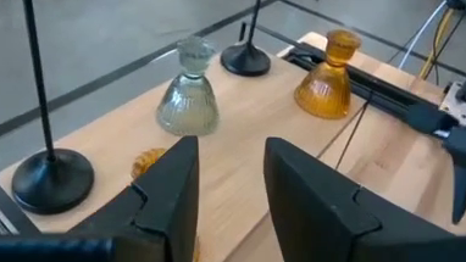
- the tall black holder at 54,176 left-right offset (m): left 0.13
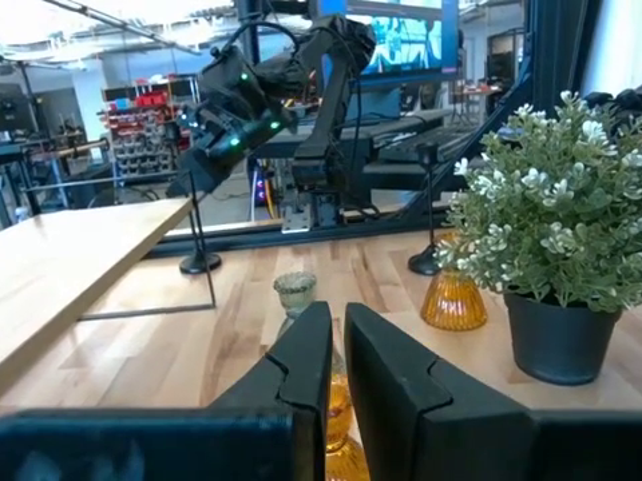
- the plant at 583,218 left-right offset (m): right 0.18
